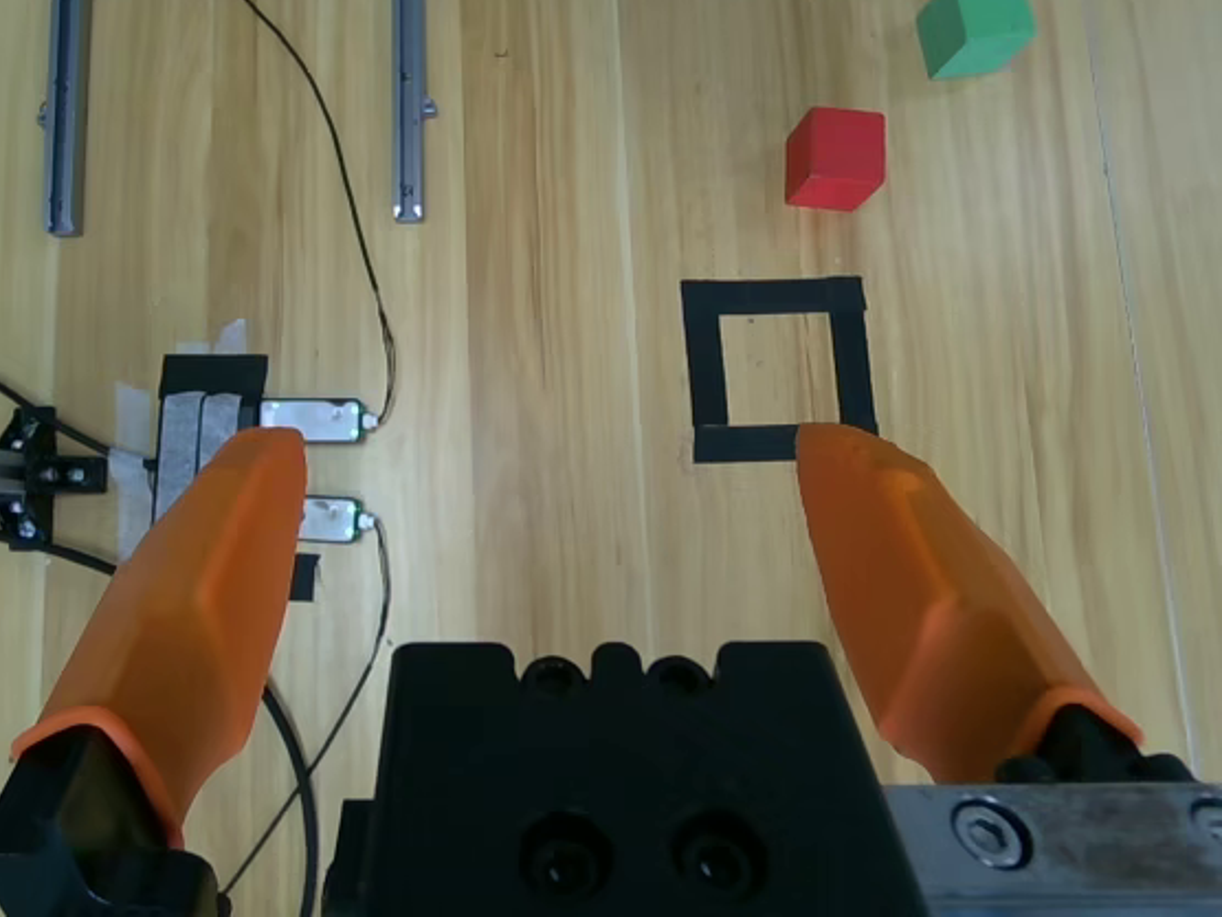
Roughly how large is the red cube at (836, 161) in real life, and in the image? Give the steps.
Actual size ≈ 5.4 cm
Opposite edges: (836, 108), (836, 210)
Apparent size = 210 - 108 = 102 px
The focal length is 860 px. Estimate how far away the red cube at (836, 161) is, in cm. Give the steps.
Distance = focal length × actual size / apparent size = 860 × 5.4 / 102 = 45.5 cm
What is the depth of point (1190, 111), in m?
0.506
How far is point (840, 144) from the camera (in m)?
0.452
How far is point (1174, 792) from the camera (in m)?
0.076
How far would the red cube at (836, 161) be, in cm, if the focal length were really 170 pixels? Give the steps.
Distance = focal length × actual size / apparent size = 170 × 5.4 / 102 = 9.0 cm
